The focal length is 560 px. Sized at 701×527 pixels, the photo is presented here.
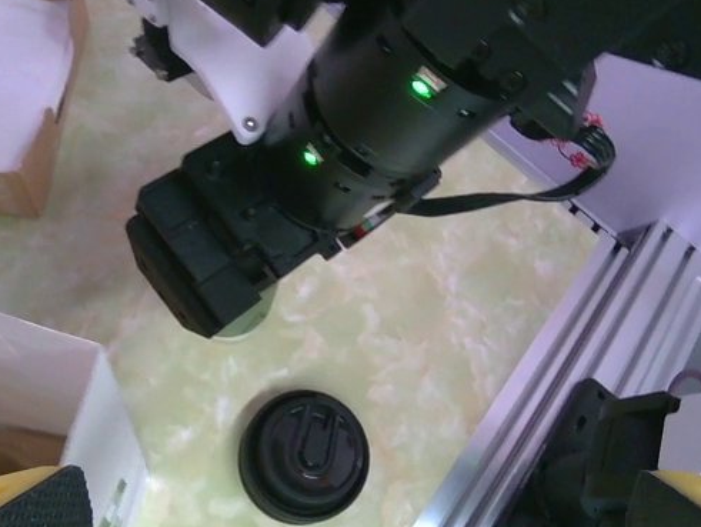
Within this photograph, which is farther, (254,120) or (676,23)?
(254,120)

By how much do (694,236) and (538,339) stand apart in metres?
0.23

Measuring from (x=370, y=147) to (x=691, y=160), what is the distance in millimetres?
485

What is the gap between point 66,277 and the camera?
0.41 m

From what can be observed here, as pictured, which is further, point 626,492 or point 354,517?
point 354,517

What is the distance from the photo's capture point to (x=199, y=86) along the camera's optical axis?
247 millimetres

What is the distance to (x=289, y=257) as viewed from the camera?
22.6 cm

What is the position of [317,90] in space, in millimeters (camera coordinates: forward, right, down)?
(176, -10, -53)

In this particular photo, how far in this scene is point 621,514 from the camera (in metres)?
0.32

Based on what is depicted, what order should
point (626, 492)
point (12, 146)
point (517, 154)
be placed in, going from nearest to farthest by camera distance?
1. point (626, 492)
2. point (12, 146)
3. point (517, 154)

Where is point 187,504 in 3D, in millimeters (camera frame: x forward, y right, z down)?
(364, -108, 160)

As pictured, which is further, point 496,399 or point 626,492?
point 496,399

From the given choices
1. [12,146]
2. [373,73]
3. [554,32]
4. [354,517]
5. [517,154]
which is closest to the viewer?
[554,32]

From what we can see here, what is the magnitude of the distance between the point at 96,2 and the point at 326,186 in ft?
1.47

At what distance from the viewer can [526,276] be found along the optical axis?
0.52 meters

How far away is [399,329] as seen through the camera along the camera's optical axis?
46.1cm

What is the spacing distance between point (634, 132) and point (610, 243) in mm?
112

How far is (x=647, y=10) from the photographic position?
95 millimetres

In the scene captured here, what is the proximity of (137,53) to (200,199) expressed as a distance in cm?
7.7

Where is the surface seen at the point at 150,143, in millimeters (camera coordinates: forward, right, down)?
(474, -168, -100)

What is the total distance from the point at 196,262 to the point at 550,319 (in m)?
0.38

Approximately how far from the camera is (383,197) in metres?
0.20

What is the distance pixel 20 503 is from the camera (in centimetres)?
7.5
